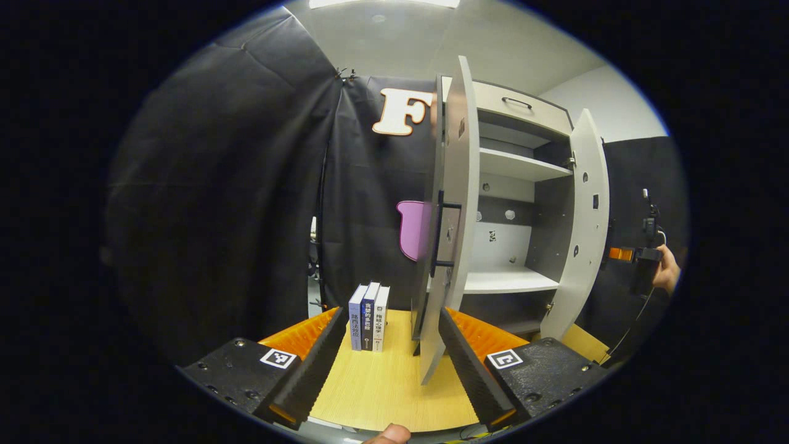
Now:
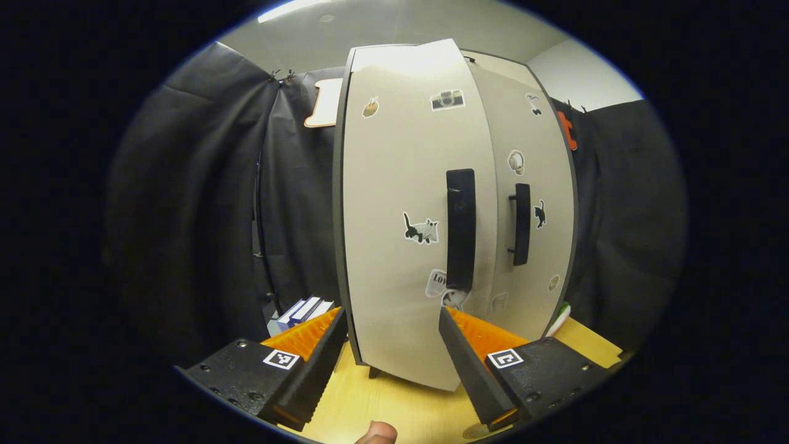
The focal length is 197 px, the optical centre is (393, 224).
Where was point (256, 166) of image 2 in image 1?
[322, 159]
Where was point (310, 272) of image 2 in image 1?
[358, 261]
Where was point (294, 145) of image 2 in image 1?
[358, 145]
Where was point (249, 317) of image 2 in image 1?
[296, 300]
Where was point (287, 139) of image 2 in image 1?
[351, 139]
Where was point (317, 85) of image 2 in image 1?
[383, 92]
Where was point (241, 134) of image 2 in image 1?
[313, 127]
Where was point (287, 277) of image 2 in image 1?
[340, 264]
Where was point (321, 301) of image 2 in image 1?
[380, 286]
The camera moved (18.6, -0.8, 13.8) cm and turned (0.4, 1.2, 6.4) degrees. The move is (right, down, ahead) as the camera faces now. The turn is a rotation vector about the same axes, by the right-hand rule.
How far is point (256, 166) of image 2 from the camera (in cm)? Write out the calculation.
In image 1: (322, 159)
Lens distortion: too large to triangulate
Estimated depth ≈ 59.5 cm
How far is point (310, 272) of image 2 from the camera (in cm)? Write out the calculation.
In image 1: (358, 261)
Lens distortion: too large to triangulate
Estimated depth ≈ 70.0 cm
